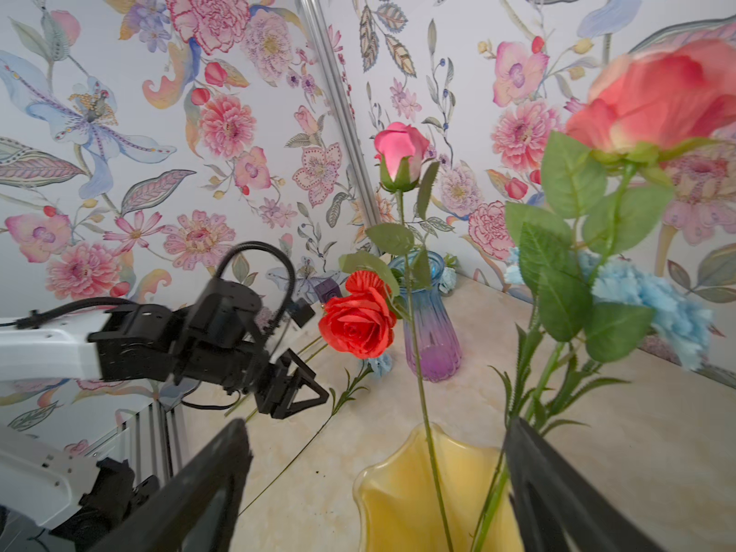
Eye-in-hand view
The estimated depth of the yellow vase from the camera is 27.2 cm.
Measured at the fingertips, my distance to the coral rose is 21.8 cm.
The sideways and vertical offset from the gripper's axis to the yellow vase is 2.2 cm to the right and 20.2 cm down.
